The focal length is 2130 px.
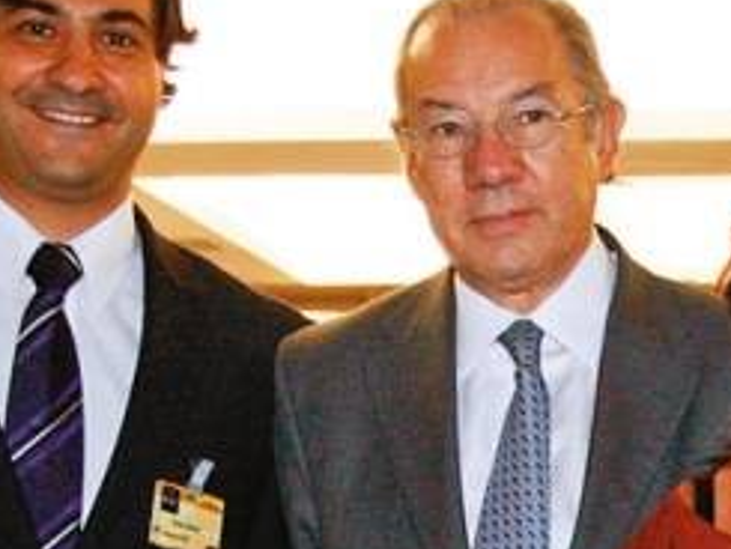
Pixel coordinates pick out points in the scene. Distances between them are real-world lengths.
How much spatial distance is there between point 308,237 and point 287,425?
39.5 feet

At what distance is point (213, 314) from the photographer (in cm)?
260

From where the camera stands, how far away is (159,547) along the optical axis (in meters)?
2.40

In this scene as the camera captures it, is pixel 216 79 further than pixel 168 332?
Yes

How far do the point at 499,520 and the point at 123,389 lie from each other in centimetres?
46

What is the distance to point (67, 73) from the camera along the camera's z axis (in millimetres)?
2515

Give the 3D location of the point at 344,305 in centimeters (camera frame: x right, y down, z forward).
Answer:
(-17, 25, 1712)

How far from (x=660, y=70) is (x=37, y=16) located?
5.77 meters

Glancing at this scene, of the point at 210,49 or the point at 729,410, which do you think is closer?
the point at 729,410

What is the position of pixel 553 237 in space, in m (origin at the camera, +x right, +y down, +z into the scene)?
(0.23, -0.04, 2.55)

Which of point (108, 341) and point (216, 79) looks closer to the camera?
point (108, 341)

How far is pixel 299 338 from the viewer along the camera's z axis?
2648 millimetres

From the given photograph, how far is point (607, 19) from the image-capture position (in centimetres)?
781

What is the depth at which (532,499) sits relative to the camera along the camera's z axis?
2.44 metres

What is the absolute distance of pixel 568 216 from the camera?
2560 mm

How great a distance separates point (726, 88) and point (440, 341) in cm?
571

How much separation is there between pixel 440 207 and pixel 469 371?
8.0 inches

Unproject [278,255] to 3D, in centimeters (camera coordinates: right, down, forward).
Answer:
(-58, -13, 1441)

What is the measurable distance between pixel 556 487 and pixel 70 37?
0.79 m

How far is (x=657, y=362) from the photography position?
8.20 feet

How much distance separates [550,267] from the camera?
2.55m
